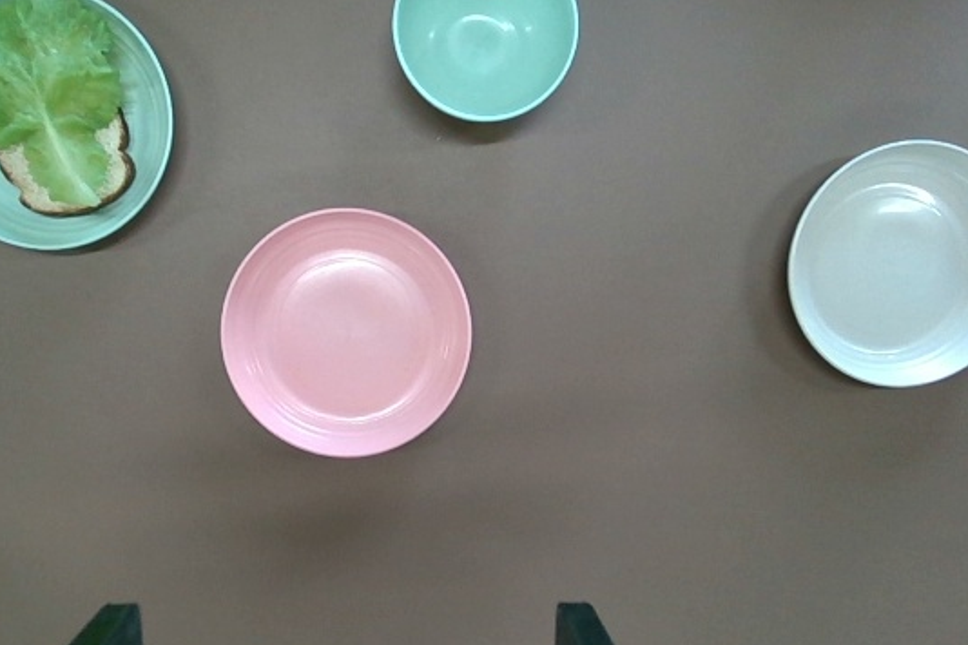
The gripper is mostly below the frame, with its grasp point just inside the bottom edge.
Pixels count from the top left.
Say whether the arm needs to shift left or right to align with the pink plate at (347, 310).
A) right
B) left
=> B
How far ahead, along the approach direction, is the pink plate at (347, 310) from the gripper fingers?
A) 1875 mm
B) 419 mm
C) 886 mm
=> B
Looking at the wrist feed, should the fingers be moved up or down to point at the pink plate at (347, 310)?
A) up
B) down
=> A
